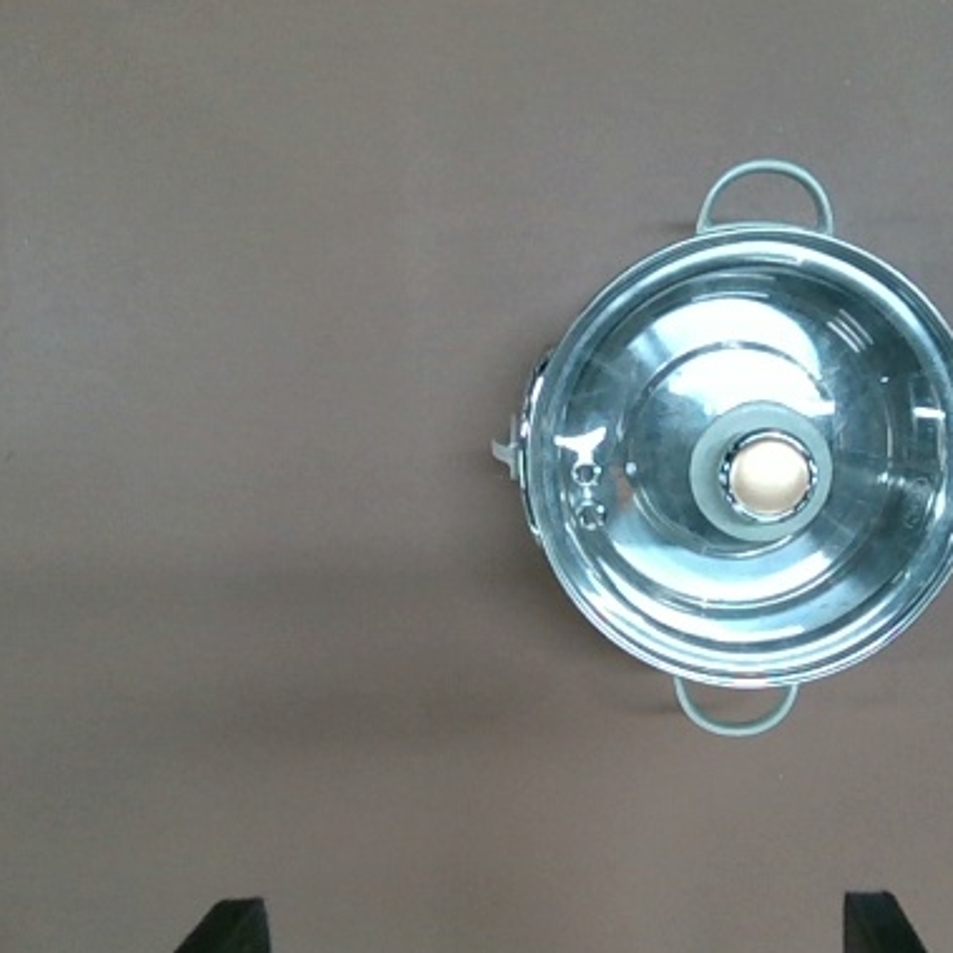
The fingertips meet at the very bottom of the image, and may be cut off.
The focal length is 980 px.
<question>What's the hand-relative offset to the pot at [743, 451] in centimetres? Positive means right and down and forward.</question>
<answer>(7.1, -7.5, 31.0)</answer>
